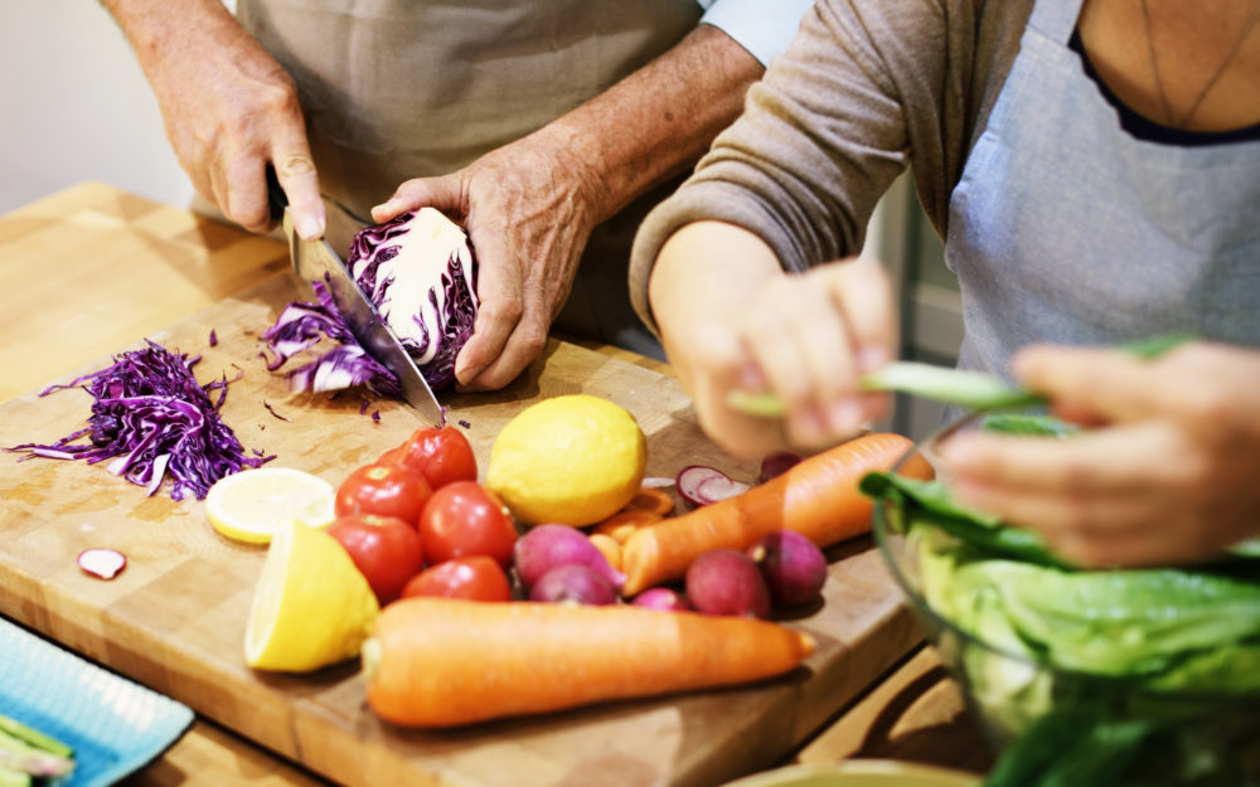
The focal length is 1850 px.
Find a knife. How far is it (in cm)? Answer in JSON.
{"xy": [353, 306], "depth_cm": 112.8}
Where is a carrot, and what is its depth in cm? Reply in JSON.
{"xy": [556, 657], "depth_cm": 80.6}
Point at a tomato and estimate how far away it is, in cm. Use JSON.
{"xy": [463, 581], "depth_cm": 84.0}
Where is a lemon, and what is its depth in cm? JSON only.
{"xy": [567, 461], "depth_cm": 90.8}
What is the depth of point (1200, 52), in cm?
88.7
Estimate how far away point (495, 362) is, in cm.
108.6
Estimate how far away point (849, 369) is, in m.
0.69
